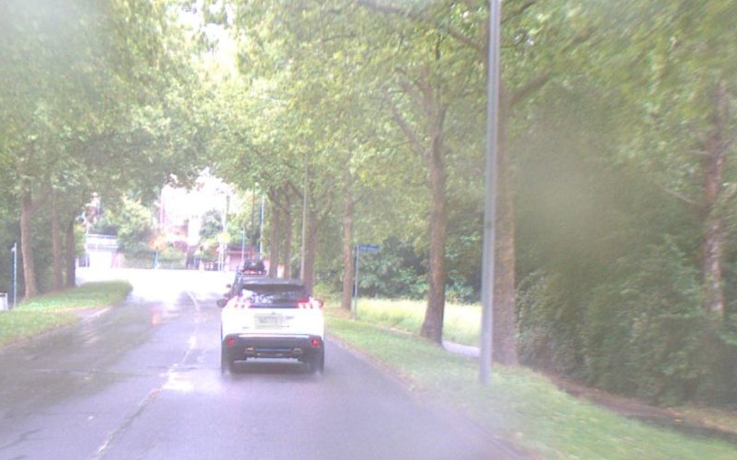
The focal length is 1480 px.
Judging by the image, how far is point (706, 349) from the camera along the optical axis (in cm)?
3498

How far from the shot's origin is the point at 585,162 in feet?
134

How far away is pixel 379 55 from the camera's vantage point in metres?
33.7

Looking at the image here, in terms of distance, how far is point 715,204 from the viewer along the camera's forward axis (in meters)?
31.6

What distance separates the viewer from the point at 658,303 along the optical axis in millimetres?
36561

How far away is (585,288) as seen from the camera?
134ft

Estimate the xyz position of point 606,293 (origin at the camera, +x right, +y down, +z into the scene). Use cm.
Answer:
(634, 162, 3984)

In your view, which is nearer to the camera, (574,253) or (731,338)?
(731,338)

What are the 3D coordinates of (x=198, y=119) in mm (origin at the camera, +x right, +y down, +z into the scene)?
(-7945, -4891, 68895)

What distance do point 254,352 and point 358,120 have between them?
1043 inches

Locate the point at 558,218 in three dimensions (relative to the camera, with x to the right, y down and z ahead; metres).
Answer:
(5.17, -0.30, 40.71)

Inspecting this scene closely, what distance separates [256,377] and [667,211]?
15776 millimetres

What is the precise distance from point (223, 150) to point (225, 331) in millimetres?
53784

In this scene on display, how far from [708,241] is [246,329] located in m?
14.8

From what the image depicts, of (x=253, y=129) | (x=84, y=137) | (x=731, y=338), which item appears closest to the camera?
(x=731, y=338)

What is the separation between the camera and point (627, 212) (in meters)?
37.8

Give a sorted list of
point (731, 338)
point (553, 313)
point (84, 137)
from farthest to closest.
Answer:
point (84, 137)
point (553, 313)
point (731, 338)

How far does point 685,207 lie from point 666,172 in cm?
342

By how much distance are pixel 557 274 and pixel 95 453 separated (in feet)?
111

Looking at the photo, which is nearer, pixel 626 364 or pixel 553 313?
pixel 626 364

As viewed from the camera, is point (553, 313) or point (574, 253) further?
point (553, 313)

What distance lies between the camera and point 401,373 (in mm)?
24295

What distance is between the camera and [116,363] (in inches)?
982
